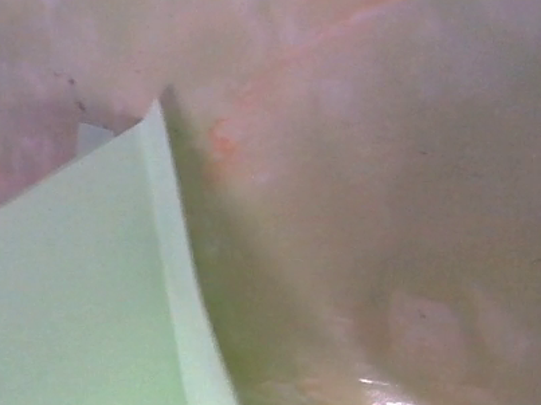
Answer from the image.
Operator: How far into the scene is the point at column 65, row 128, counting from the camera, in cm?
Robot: Relative to the camera, the point at column 65, row 128 sits at a depth of 14.8 centimeters.
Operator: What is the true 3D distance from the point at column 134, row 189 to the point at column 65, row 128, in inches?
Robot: The actual distance between the point at column 134, row 189 and the point at column 65, row 128 is close to 1.5 inches.
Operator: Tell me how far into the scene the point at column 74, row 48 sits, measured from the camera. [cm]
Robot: The point at column 74, row 48 sits 14.1 centimeters from the camera.
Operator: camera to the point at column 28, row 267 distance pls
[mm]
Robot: From the lens, the point at column 28, row 267 is about 120 millimeters away.
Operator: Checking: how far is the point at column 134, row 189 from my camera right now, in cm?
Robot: The point at column 134, row 189 has a depth from the camera of 12.9 centimeters.
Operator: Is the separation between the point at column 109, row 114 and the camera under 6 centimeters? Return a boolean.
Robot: false
